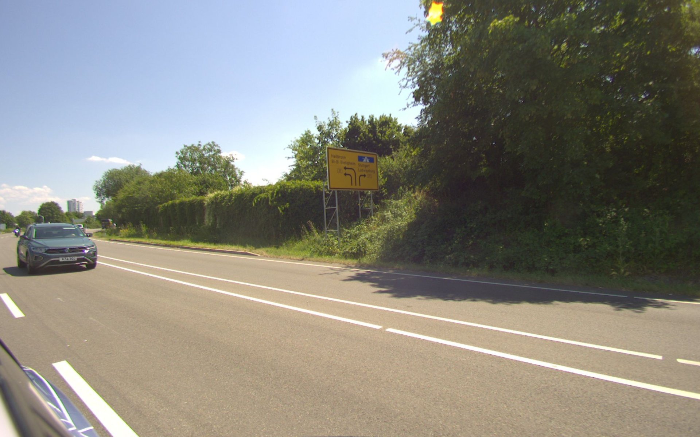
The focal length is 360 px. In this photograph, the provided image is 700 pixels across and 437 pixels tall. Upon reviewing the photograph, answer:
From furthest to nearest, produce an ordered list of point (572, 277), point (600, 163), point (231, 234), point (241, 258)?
point (231, 234), point (241, 258), point (600, 163), point (572, 277)

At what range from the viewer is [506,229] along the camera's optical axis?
12.8 metres

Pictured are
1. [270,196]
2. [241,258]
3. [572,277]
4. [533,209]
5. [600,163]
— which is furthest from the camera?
[270,196]

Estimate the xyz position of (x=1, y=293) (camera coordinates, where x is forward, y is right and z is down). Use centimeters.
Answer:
(835, -788, 171)

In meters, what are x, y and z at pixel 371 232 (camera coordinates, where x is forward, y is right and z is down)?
(15.89, 1.16, 0.66)

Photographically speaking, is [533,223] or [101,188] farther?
[101,188]

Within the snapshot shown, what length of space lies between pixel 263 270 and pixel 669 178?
42.6 ft

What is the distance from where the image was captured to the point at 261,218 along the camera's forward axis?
19537 millimetres

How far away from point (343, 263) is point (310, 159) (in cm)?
1055

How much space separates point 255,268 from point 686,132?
13523 millimetres

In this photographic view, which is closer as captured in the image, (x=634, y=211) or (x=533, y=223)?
(x=634, y=211)

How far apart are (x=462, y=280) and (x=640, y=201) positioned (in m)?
7.14

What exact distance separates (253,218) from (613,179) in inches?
642

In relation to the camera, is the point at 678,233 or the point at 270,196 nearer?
the point at 678,233

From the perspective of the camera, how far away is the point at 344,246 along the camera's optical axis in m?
15.3

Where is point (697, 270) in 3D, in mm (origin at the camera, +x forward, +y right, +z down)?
(8906, 8647, 1267)

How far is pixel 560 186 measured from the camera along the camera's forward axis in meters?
10.9

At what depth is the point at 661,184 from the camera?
37.0 ft

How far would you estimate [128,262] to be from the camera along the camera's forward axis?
1485 centimetres

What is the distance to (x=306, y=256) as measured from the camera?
1522cm

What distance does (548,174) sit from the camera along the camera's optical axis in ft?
40.6

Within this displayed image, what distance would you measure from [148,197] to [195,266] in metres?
26.2

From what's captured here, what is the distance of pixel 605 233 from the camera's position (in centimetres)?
1056
